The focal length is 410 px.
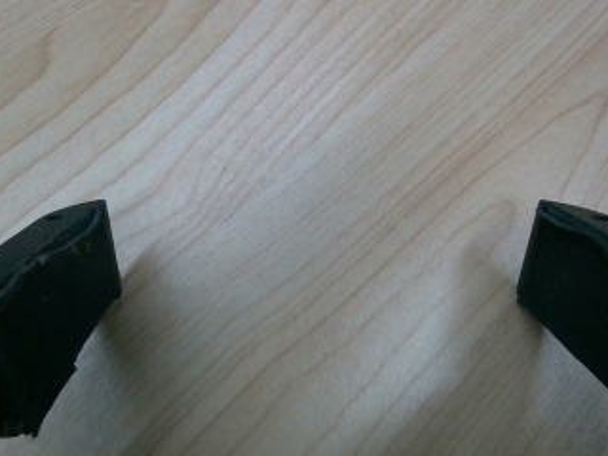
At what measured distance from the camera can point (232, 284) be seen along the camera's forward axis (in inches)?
3.74

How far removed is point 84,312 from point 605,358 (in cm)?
8.9

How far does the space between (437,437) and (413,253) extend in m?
0.040

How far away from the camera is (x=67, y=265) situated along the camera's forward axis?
0.067 metres

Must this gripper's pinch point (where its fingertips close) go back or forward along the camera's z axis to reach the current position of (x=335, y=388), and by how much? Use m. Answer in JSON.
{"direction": "back", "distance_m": 0.021}

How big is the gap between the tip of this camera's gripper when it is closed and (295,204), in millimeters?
6

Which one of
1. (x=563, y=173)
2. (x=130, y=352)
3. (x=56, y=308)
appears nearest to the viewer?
(x=56, y=308)

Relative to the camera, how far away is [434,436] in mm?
84

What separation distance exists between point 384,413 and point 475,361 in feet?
0.076

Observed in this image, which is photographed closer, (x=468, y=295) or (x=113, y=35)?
(x=468, y=295)

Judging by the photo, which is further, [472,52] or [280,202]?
[472,52]

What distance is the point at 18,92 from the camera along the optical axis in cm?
11.3

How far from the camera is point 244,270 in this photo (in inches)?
3.79

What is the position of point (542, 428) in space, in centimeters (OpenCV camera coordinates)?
(4.9, 4.1, 8.6)

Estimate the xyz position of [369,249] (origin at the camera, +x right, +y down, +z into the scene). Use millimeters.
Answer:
(16, 5, 99)

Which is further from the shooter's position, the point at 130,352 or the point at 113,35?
the point at 113,35

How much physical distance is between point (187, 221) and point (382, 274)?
0.049m

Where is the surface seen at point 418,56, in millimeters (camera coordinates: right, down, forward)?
(34, -51, 123)

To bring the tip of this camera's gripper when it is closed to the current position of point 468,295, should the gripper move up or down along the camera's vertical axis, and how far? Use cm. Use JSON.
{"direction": "down", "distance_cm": 2.0}

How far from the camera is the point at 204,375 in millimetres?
87

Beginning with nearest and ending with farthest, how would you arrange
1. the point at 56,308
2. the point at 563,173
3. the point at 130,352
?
the point at 56,308 → the point at 130,352 → the point at 563,173

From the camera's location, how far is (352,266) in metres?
0.098

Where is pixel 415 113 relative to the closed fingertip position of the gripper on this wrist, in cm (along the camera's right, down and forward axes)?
(3.0, -2.7, 0.8)

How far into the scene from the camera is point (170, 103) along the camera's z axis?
11.4cm

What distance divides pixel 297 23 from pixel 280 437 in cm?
11.4

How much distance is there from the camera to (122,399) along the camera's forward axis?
84 millimetres

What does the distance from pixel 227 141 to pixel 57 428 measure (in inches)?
2.99
